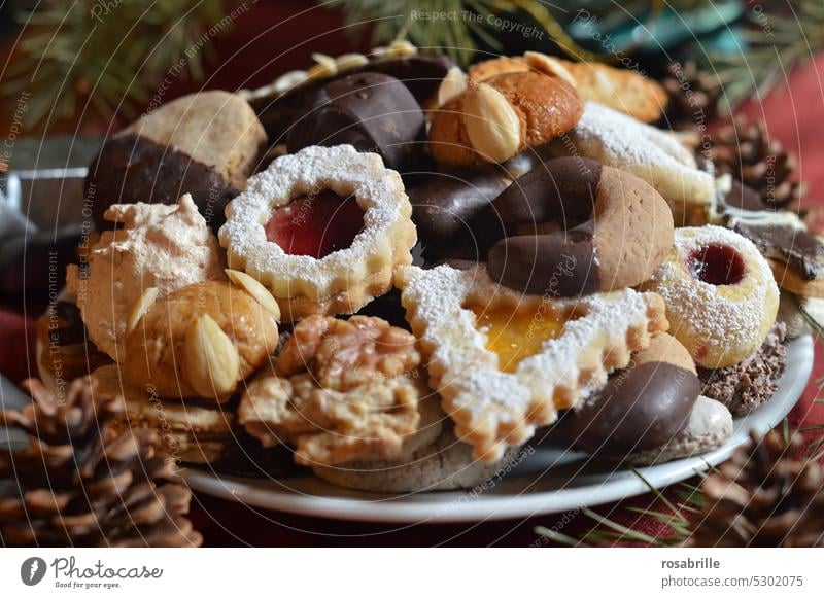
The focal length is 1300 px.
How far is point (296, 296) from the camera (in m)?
0.356
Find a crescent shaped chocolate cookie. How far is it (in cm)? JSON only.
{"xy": [586, 234], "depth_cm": 34.3}
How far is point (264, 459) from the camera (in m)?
0.341
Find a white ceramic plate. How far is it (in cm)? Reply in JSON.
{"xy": [514, 490], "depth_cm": 33.7}
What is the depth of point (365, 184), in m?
0.366
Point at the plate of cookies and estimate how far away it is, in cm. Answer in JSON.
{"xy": [434, 289], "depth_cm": 35.0}
